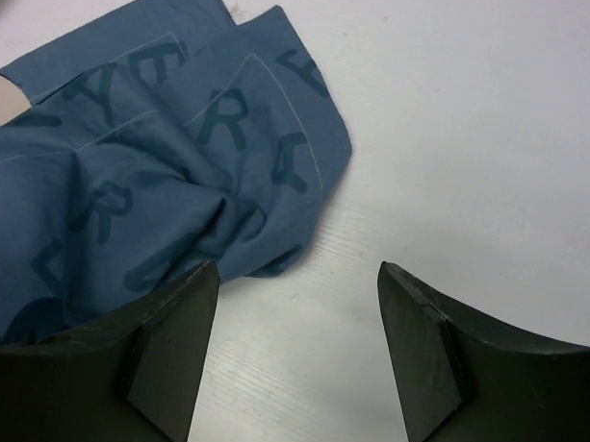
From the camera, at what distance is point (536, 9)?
12.93 inches

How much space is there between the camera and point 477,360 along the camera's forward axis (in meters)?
0.07

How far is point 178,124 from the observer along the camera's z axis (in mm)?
332

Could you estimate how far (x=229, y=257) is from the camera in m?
0.27

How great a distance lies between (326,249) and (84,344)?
0.818ft

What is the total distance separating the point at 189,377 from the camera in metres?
0.11

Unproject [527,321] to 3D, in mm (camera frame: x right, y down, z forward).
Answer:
(178, 77, 287)

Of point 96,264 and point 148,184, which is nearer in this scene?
point 96,264

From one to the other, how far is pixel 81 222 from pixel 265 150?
15.9cm

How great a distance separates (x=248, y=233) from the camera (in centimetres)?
29.3

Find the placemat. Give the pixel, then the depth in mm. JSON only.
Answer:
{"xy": [155, 181], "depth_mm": 312}

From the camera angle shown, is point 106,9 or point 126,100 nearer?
point 126,100

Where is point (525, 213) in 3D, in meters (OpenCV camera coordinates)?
(0.185, -0.006, 0.300)

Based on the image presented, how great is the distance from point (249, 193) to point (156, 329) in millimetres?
238

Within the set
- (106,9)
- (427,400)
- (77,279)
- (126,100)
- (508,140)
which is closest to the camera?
(427,400)

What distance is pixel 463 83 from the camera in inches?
12.71

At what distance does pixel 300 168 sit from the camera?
0.31 m

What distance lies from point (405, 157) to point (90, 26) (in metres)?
0.33
